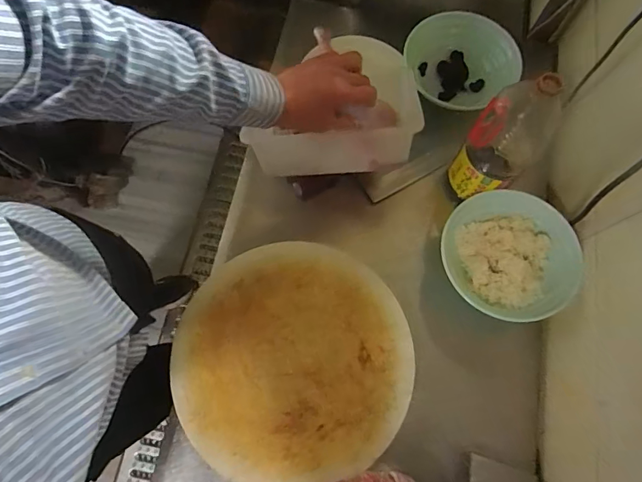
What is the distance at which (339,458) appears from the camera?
624mm

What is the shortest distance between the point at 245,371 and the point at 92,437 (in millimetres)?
323

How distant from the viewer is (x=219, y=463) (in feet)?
2.028

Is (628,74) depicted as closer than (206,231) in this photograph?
Yes

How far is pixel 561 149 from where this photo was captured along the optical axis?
2.542 ft

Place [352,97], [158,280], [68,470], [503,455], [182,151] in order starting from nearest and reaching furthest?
[68,470]
[352,97]
[503,455]
[158,280]
[182,151]

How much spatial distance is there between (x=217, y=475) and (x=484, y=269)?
1.750ft

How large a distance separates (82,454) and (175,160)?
1.449 m

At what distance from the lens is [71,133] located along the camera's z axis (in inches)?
60.66

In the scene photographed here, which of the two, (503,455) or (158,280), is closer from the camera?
(503,455)

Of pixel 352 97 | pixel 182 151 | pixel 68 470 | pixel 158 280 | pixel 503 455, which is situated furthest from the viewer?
pixel 182 151

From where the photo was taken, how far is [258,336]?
0.687 metres

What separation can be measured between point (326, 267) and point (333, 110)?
0.903 feet

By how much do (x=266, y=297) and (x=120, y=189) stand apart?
1146 mm

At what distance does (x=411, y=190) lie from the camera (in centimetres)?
81.3

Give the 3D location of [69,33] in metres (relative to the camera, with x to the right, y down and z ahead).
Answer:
(-0.200, -0.165, 0.332)

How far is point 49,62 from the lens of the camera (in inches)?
13.21

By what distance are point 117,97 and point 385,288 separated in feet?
1.590

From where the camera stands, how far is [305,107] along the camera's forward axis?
52.8 cm

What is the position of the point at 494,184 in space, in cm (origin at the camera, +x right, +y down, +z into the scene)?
(28.9, -9.5, 69.9)

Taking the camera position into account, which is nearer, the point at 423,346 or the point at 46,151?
the point at 423,346

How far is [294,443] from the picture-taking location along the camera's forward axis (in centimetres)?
63.2

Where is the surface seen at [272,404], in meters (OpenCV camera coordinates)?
(-0.076, 0.255, 0.651)
